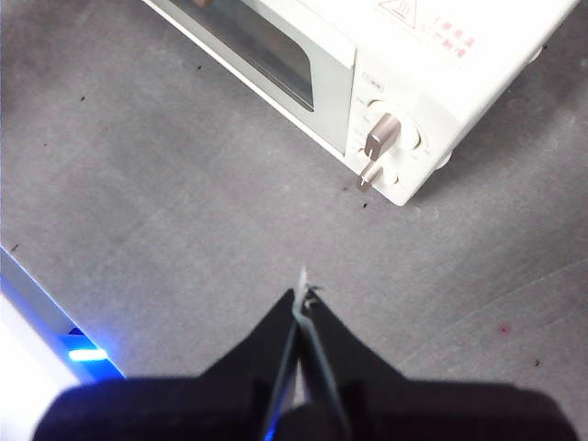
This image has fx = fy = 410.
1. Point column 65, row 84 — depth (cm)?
Approximately 42.7 centimeters
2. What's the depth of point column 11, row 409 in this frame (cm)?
Approximately 36.9 centimeters
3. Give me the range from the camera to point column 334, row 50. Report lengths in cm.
Approximately 21.8 centimeters
